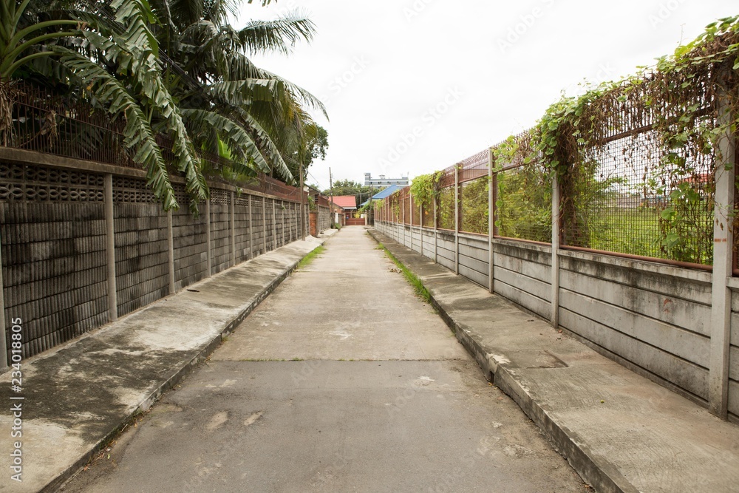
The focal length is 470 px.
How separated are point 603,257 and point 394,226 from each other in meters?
23.0

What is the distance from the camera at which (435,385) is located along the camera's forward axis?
4.74 metres

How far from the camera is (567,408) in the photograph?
3697 mm

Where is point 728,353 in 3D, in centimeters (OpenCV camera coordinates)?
(255, 76, 334)

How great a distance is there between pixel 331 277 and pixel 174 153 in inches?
273

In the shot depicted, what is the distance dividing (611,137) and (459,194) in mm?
6754

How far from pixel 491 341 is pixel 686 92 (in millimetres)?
3255

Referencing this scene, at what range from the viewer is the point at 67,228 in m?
5.18

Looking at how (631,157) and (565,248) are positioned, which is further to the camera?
(565,248)

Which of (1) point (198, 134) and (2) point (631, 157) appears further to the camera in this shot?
(1) point (198, 134)

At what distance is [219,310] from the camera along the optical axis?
7648mm

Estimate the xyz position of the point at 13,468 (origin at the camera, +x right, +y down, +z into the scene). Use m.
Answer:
(-2.15, 1.34, 2.85)

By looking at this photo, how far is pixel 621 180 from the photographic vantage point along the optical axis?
4.70 meters

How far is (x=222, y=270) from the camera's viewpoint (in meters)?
11.4

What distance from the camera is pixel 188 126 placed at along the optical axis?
31.9ft

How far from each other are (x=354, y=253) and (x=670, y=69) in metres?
17.7

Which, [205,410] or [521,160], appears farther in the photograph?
[521,160]

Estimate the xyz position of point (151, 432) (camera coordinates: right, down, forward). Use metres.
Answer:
(-1.71, 1.46, 3.68)

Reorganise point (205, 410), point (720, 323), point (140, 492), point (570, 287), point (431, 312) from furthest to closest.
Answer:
point (431, 312), point (570, 287), point (205, 410), point (720, 323), point (140, 492)

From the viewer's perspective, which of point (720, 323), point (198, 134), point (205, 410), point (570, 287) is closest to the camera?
point (720, 323)

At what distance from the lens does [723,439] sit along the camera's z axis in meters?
3.11

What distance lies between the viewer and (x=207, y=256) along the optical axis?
33.5 feet

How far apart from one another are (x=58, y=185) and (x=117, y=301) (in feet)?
5.91
